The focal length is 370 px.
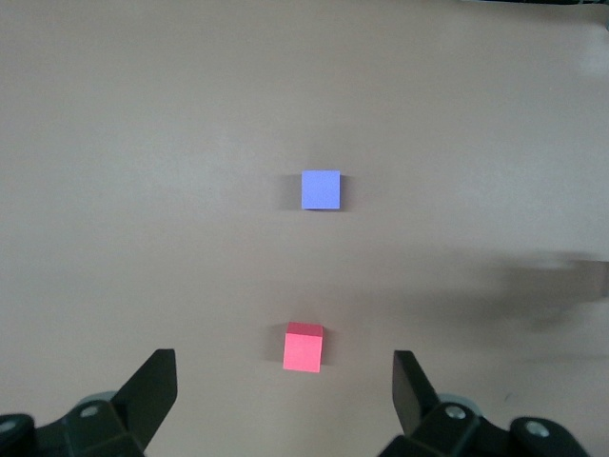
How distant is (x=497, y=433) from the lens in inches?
4.08

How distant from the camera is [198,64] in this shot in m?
0.635

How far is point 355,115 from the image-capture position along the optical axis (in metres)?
0.636

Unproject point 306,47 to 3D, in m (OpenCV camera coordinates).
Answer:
(-0.001, -0.318, 0.629)

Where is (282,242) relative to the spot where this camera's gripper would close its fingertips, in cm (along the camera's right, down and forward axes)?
(-3.5, -4.5, 49.0)

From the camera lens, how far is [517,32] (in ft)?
2.031

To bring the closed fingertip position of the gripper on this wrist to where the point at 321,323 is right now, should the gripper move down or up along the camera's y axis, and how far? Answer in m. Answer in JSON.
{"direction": "down", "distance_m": 0.100}

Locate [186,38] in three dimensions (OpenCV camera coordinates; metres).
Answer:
(-0.210, -0.335, 0.632)

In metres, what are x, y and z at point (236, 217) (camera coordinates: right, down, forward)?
(-0.126, -0.027, 0.653)

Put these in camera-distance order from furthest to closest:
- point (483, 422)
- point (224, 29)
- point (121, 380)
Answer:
point (121, 380) > point (224, 29) > point (483, 422)

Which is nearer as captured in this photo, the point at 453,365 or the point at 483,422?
the point at 483,422

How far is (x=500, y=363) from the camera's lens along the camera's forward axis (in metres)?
0.660

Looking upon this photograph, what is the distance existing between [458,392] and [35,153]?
0.874 metres

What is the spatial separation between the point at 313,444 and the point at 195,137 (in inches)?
23.52

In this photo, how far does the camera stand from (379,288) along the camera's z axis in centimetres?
65.6

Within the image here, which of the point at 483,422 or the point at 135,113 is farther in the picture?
the point at 135,113

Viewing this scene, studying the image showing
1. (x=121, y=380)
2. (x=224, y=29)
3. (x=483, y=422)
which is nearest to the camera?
(x=483, y=422)

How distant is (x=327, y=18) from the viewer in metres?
0.625

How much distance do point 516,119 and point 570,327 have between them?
0.382m

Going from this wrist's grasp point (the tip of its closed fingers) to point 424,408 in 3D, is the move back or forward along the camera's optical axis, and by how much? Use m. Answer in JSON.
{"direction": "back", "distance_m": 0.050}

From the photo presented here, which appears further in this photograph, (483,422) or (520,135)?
(520,135)

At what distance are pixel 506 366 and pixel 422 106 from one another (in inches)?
19.15

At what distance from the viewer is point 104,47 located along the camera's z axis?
63.6cm

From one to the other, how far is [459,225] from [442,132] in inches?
6.40

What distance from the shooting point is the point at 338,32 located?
0.626m

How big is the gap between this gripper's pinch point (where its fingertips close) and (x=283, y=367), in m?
0.539

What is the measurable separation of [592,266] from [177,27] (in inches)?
32.91
